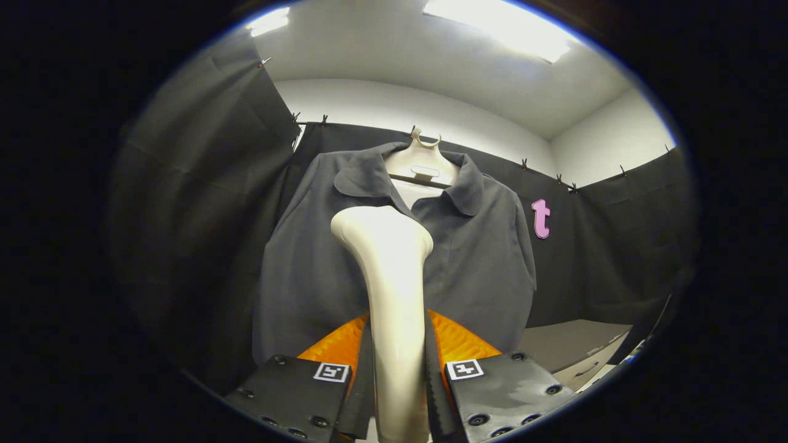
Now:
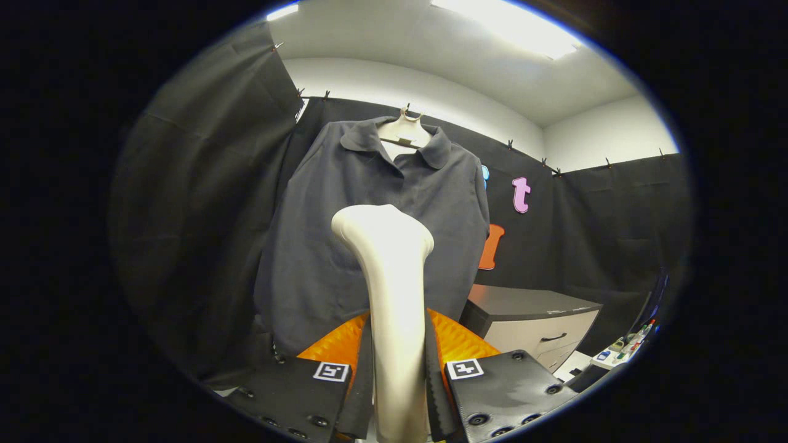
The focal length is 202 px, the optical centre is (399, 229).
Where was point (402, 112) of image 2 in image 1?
[415, 135]
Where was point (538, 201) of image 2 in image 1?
[558, 223]
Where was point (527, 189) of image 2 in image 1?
[546, 212]
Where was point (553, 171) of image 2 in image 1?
[569, 187]
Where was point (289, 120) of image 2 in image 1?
[285, 149]
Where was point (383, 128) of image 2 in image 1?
[391, 160]
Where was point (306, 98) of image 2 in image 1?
[303, 124]
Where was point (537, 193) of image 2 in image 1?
[556, 214]
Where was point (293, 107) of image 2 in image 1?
[289, 135]
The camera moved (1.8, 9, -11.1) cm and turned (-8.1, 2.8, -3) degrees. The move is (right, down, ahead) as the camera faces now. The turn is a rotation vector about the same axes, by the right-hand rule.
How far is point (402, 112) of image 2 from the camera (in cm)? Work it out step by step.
Match in image 1: (415, 135)
Lens distortion: too large to triangulate
Estimated depth ≈ 45.6 cm
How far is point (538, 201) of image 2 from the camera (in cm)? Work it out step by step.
Match in image 1: (558, 223)
Lens distortion: too large to triangulate
Estimated depth ≈ 118.8 cm
